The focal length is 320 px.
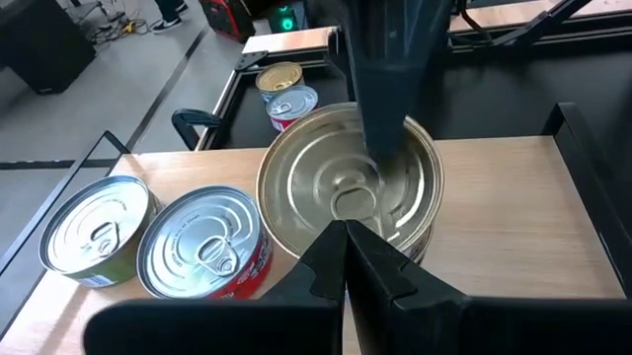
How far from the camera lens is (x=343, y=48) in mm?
211

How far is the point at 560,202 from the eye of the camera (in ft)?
0.693

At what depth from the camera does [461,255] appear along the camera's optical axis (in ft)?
0.668

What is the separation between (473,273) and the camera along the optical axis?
0.641 ft

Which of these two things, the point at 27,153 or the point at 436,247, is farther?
the point at 27,153

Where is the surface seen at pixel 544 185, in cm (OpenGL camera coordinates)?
(15.8, -0.4, -22.1)

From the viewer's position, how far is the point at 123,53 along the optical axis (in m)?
3.092

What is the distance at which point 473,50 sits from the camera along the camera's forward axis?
54.9 centimetres

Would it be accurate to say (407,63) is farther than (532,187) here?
No

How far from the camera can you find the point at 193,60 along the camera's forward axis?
2.723m

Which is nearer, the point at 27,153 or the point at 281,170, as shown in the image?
the point at 281,170

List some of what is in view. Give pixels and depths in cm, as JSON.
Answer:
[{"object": "shelf", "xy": [235, 120], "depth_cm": 58.2}, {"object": "gold lid", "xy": [351, 182], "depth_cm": 15.1}]

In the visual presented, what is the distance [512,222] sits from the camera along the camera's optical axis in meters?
0.210

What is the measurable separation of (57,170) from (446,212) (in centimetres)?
264.4

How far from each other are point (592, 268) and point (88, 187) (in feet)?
1.206

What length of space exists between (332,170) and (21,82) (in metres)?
4.296

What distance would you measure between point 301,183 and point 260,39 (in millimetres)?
684

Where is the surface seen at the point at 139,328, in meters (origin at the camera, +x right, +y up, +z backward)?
(-0.019, -0.016, -0.034)
